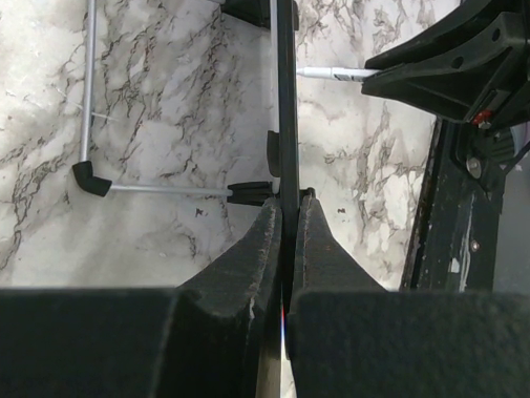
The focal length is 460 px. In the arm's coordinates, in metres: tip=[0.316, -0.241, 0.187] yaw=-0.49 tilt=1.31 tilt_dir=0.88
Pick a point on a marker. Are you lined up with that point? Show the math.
Marker: pixel (322, 72)
Going straight down, the gripper lands at: (126, 265)
Gap right in the image ≈ 0.109 m
Gap up in the image ≈ 0.149 m
Image right, in the arm's axes = (cos(yaw), sin(yaw)) = (cos(-0.49), sin(-0.49)) = (0.882, -0.471)
Image up, in the arm's axes = (-sin(yaw), cos(yaw)) = (0.471, 0.882)
Move = gap right · image right + gap up · image up = 0.109 · (0.882, -0.471) + 0.149 · (0.471, 0.882) = (0.166, 0.080) m
Target = tip + move = (0.316, -0.241) + (0.166, 0.080) = (0.482, -0.161) m
Distance to move = √(0.166² + 0.080²) = 0.184 m
Lined up (within 0.02 m)? 0.184 ≥ 0.02, so no
